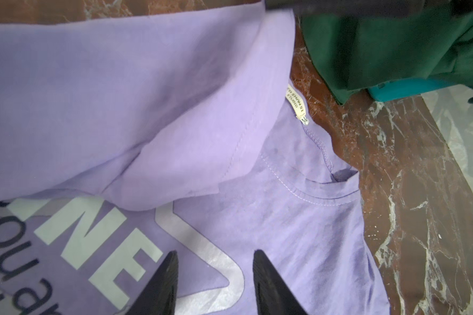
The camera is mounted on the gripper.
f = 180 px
Q1. Is the tool center point of the end effector to the left of the dark lettering @ [10, 274]?
A1. No.

Q2. in this photo, which way does the dark lettering @ [10, 274] have to slide to end up at the label @ [292, 96]: right or left?
A2. right

Q3. To reach the dark lettering @ [10, 274] in this image, which way should the label @ [292, 96] go vertically?
A3. down

Q4. Relative to the label @ [292, 96], is the dark lettering @ [10, 274] farther from or closer to the camera?
A4. closer

